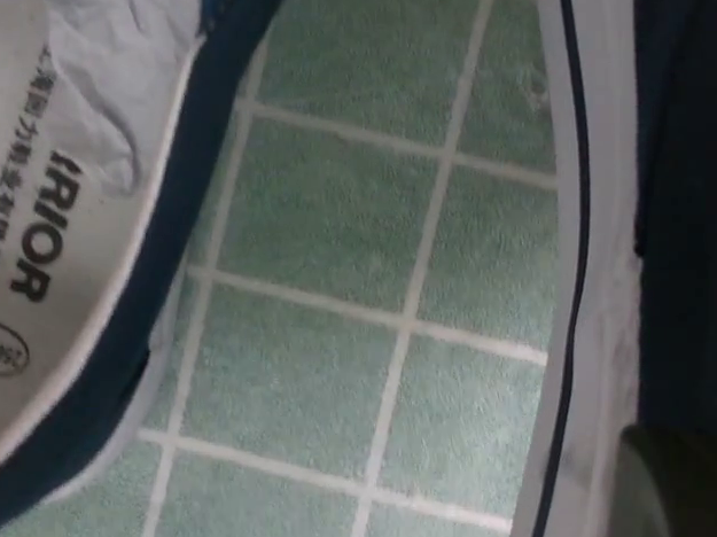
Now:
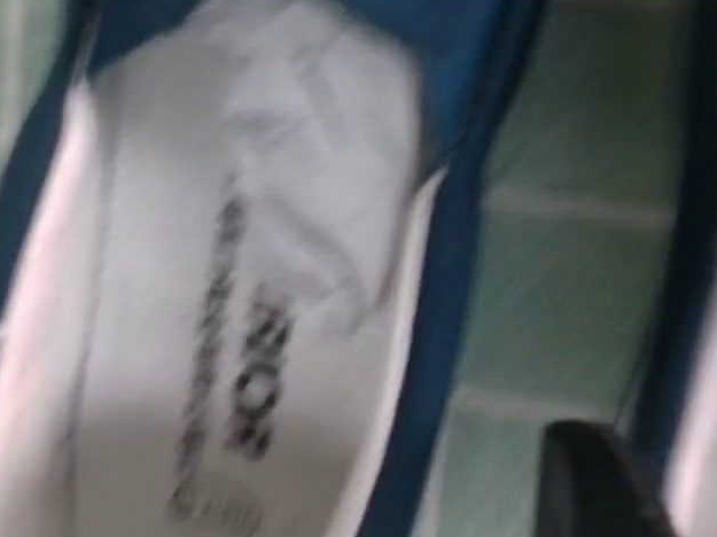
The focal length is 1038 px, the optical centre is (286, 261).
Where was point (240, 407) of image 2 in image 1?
[27, 256]
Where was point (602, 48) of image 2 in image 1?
[364, 1]
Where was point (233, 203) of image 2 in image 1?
[42, 77]
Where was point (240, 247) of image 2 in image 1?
[41, 119]
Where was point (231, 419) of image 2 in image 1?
[17, 265]
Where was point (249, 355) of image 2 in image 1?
[40, 211]
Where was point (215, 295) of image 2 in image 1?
[14, 157]
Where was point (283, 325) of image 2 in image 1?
[71, 189]
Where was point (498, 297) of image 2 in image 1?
[259, 196]
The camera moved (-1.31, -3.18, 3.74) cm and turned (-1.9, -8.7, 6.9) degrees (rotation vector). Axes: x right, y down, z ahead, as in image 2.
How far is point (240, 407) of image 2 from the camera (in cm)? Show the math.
Same point in image 1: (27, 256)
Lens distortion: small
With the camera's turn undone = (27, 256) rotated by (1.9, 8.7, -6.9) degrees = (188, 243)
Shift in y = 243 - 407 = -164 px
Pixels from centre = 243 - 261 = -18 px
Depth = (focal length * move down - pixels from centre * move ahead) / shift = (1038 * (-3.18) - (-18) * 3.74) / (-164) = (-3300.84 - (-67.32)) / (-164) = -3233.52 / (-164) = 19.7 cm
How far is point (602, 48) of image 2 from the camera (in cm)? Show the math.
Same point in image 1: (364, 1)
Lens distortion: small
With the camera's turn undone = (364, 1) rotated by (1.9, 8.7, -6.9) degrees = (491, -59)
Shift in x = 491 - 602 = -111 px
Pixels from centre = 491 - 286 = 205 px
Depth = (focal length * move right - pixels from centre * move ahead) / shift = (1038 * (-1.31) - 205 * 3.74) / (-111) = (-1359.78 - 766.7) / (-111) = -2126.48 / (-111) = 19.2 cm
